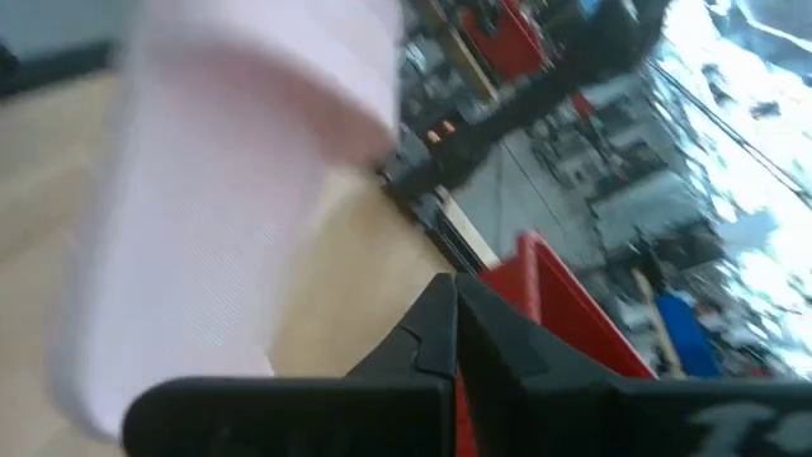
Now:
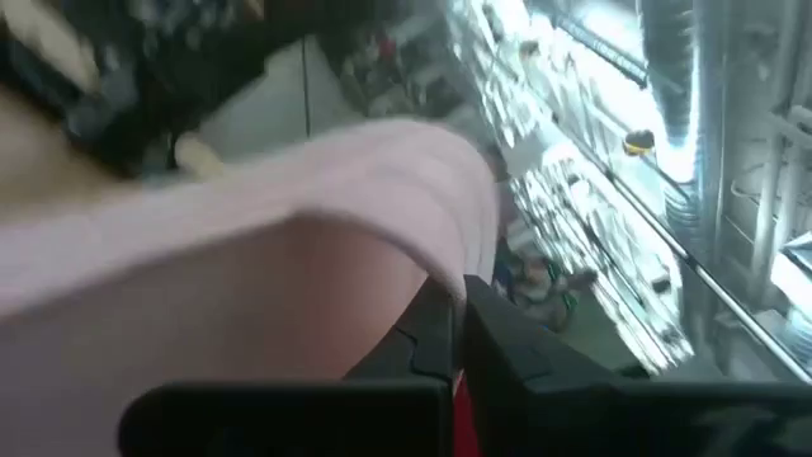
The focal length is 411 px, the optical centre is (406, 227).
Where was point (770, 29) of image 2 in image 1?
out of view
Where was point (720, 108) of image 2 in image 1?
out of view
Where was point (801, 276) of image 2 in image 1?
out of view
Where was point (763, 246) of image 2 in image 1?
out of view
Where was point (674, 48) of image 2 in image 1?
out of view
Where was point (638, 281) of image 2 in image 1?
out of view
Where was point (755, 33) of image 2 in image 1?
out of view
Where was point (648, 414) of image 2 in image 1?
on the gripper
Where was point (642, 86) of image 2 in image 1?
out of view
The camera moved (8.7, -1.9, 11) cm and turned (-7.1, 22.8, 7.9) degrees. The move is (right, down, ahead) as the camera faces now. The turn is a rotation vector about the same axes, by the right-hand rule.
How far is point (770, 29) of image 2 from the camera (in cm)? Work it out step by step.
Match in image 1: out of view, so can't triangulate
Depth by eye ≈ 239.4 cm
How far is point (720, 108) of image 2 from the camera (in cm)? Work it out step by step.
Match in image 1: out of view, so can't triangulate
Depth by eye ≈ 288.3 cm
